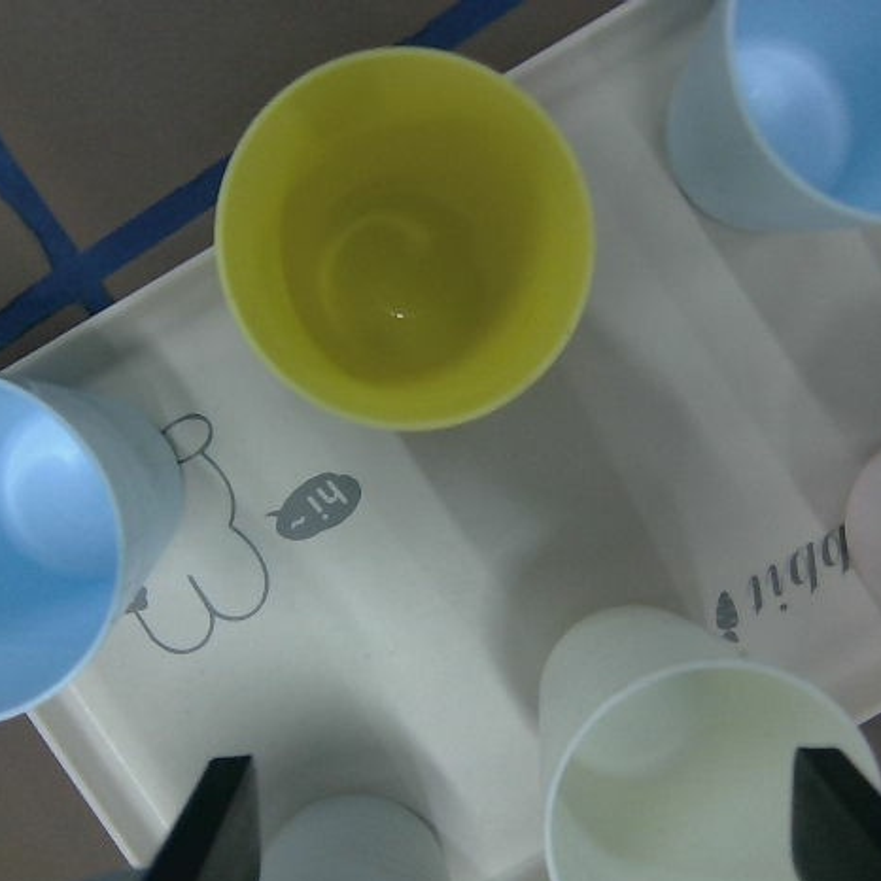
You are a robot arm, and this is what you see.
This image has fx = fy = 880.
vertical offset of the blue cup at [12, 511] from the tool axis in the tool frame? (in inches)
1.2 inches up

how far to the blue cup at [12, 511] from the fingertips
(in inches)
Approximately 6.9 inches

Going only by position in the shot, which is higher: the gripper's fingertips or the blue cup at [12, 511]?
The blue cup at [12, 511]

